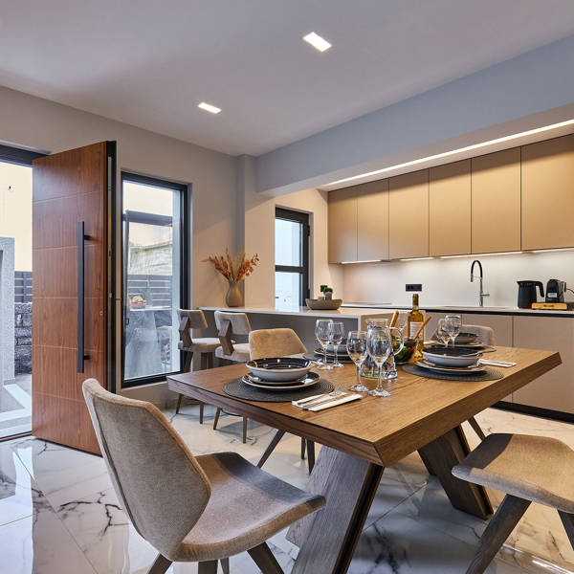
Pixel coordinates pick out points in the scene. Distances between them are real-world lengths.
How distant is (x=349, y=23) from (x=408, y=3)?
32cm

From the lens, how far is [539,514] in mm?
1805

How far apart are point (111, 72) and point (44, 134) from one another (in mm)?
795

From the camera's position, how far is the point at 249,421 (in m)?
3.16

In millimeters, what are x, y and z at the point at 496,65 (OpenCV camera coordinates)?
(1375, -1450, 2566)

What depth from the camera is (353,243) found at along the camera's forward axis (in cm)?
498

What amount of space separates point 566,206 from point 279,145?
265 centimetres

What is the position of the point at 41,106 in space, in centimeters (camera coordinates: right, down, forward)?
(-185, -136, 296)

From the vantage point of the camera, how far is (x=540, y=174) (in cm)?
349

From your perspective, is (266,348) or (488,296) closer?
(266,348)

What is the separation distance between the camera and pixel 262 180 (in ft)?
13.8

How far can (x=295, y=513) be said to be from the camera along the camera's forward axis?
101cm

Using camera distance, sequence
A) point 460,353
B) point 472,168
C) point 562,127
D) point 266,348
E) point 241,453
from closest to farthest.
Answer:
point 460,353, point 266,348, point 241,453, point 562,127, point 472,168

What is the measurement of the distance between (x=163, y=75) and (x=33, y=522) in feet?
8.83

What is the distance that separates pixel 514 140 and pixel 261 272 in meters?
2.72

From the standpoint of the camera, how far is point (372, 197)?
4.79m

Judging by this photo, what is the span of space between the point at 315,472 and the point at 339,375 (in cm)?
40

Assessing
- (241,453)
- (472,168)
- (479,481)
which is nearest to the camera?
(479,481)

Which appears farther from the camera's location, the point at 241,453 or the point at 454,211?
the point at 454,211

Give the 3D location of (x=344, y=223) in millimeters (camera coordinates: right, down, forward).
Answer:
(750, -825, 5082)

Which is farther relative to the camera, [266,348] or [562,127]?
[562,127]

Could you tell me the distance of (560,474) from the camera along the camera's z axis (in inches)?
47.1

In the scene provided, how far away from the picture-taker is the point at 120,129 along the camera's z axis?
338 centimetres
